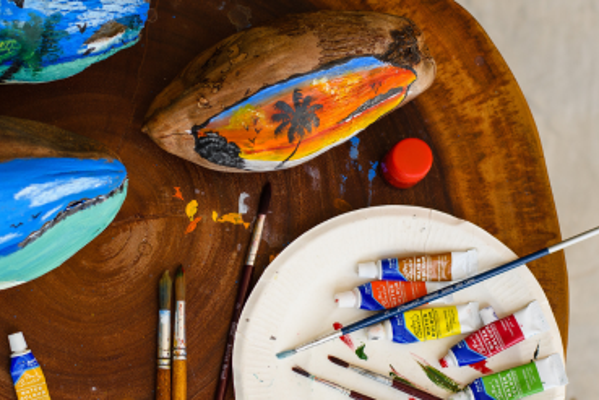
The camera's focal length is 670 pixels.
- the red paint tube at (497, 337) z distance from camera: 383 mm
- distance from camera to the spot at (260, 8): 396 mm
- camera depth of the paint tube at (422, 267): 386 mm
- depth at the blue paintbrush at (445, 293): 381 mm
- lens-to-spot at (405, 171) distance: 378 mm
- distance from camera to the spot at (255, 241): 387 mm
- the spot at (327, 178) distance from viewpoint: 396 mm
